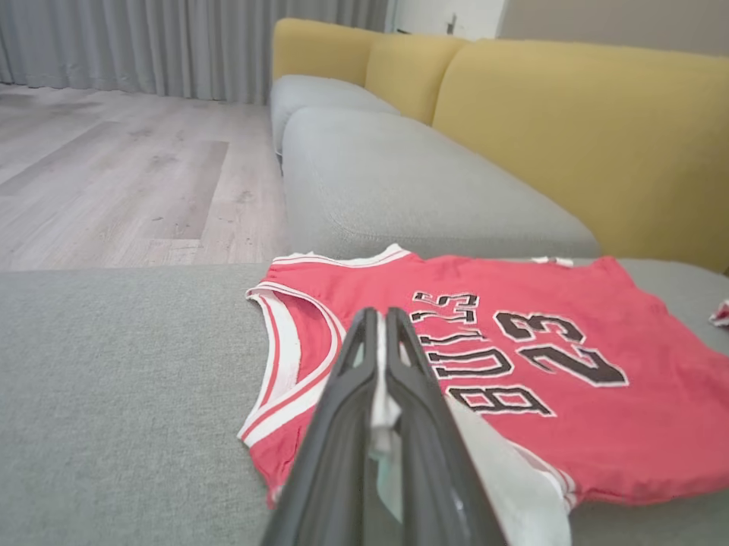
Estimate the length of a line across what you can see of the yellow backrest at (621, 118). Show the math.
True size ~ 42.0 cm
Edge pixels: (601, 245), (633, 48)
Size in the image = sqrt((633 - 601)**2 + (245 - 48)**2) = 200 px
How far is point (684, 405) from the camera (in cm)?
26.4
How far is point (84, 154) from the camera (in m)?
1.61
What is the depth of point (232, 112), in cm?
279.5
